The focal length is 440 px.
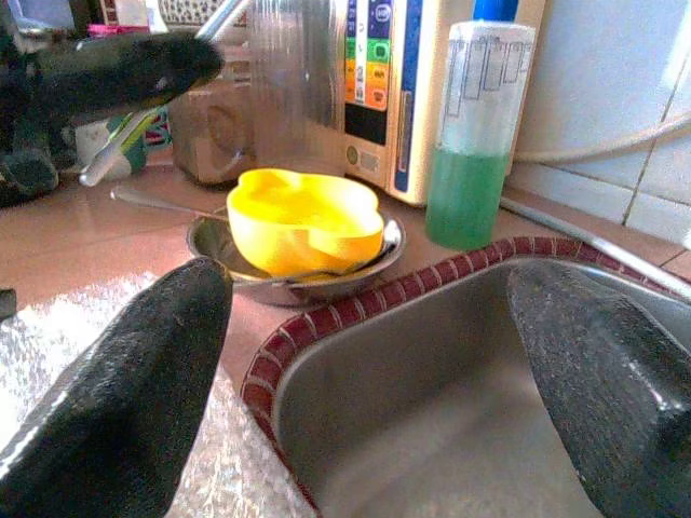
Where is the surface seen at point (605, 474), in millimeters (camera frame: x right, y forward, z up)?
(40, 67, -35)

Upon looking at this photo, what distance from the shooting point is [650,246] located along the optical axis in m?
0.386

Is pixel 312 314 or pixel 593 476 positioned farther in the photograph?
pixel 312 314

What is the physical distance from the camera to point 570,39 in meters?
0.427

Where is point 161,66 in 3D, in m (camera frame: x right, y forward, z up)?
(-0.085, 0.200, 0.086)

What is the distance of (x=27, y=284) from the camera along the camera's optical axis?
31.0 centimetres

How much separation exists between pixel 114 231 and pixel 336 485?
0.288 metres

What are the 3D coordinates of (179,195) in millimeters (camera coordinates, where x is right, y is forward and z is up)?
(-181, 471, 60)

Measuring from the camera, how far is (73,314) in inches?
10.00

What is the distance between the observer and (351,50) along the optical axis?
1.377 ft

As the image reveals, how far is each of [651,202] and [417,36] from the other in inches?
10.47

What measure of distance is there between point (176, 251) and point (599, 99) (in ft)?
1.366

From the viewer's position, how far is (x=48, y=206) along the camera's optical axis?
438 mm

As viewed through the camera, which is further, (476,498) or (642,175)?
(642,175)

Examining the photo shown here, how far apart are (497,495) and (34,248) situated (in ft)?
1.407

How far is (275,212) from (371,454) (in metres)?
0.208

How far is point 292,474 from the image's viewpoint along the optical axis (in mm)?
170

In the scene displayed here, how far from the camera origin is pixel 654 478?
5.8 cm

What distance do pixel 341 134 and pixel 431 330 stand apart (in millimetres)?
223

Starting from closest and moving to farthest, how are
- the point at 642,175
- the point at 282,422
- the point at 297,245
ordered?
the point at 282,422 → the point at 297,245 → the point at 642,175

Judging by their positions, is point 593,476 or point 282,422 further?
point 282,422

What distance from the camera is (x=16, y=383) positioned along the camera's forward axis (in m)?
0.204

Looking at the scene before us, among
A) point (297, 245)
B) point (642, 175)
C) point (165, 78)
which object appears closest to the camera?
point (165, 78)
